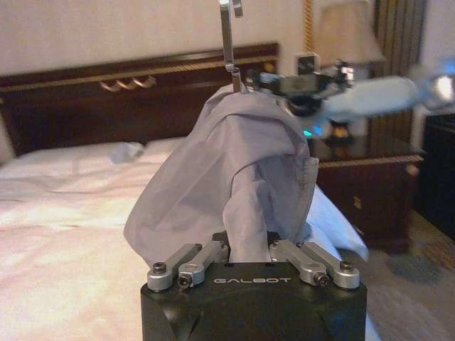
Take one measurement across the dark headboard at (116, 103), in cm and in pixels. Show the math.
Actual size ~ 50.2 cm
Edge pixels: (111, 63), (121, 140)
Apparent size = sqrt((121 - 111)**2 + (140 - 63)**2) = 78 px
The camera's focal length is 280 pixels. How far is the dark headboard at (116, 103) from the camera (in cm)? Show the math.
Depth = focal length * actual size / apparent size = 280 * 50.2 / 78 = 180.2 cm
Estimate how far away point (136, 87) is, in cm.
182.5
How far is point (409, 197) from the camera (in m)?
1.472
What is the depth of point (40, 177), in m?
1.463
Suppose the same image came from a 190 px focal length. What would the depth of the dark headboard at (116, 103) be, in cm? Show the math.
Depth = focal length * actual size / apparent size = 190 * 50.2 / 78 = 122.3 cm
